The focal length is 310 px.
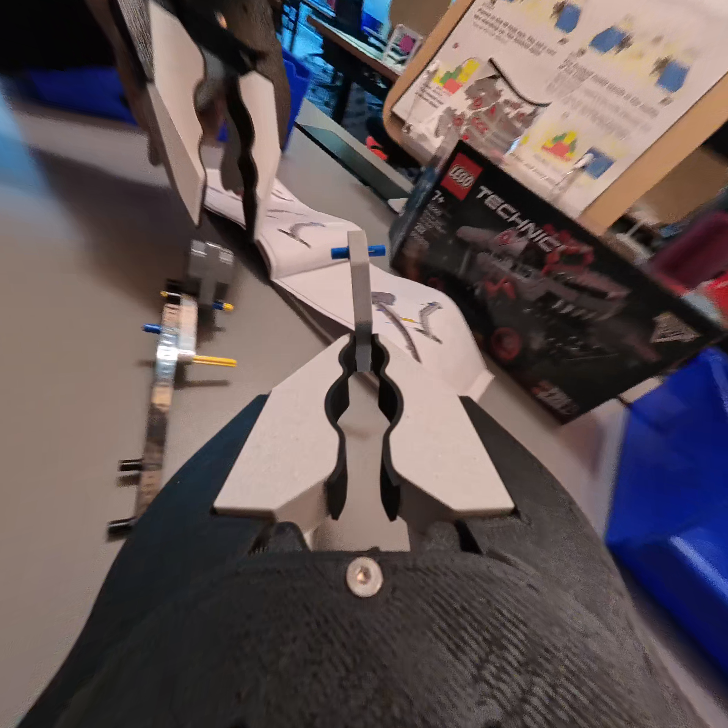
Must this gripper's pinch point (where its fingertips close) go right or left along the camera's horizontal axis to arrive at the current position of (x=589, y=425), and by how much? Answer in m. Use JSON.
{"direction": "right", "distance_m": 0.249}

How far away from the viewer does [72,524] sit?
4.84 inches

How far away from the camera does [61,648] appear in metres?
0.10

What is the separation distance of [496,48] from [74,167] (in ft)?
1.55

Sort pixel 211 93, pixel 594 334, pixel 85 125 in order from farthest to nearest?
pixel 85 125, pixel 594 334, pixel 211 93

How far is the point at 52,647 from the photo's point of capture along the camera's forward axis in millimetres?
103

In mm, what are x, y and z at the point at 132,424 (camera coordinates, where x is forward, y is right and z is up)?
(154, -117, -31)

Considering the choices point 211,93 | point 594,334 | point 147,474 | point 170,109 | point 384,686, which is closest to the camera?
point 384,686

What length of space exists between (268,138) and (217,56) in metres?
0.05

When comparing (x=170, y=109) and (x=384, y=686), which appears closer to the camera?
(x=384, y=686)

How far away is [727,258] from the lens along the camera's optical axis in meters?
0.33

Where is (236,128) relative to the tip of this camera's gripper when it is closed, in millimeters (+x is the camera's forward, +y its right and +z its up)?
(53, -86, 145)

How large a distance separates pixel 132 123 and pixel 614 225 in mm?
2068

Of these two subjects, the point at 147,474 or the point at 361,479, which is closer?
the point at 147,474

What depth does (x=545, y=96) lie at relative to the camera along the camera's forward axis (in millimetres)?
354

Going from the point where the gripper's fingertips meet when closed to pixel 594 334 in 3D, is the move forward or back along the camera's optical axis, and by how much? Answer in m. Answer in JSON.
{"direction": "forward", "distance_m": 0.115}

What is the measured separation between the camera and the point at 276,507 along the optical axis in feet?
0.21

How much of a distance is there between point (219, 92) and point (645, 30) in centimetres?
44.1

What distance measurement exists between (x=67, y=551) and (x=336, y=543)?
11.0cm

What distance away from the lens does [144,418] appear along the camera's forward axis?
158 mm

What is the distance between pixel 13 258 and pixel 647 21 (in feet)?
1.97

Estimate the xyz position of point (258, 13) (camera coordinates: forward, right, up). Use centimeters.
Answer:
(18.9, -6.6, 21.7)

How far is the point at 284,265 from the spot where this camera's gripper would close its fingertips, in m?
0.15

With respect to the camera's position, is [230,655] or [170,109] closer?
[230,655]

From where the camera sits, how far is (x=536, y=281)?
0.28 meters

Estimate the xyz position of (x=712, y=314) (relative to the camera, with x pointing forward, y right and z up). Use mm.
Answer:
(238, 271, 39)

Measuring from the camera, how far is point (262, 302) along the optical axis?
0.807 ft
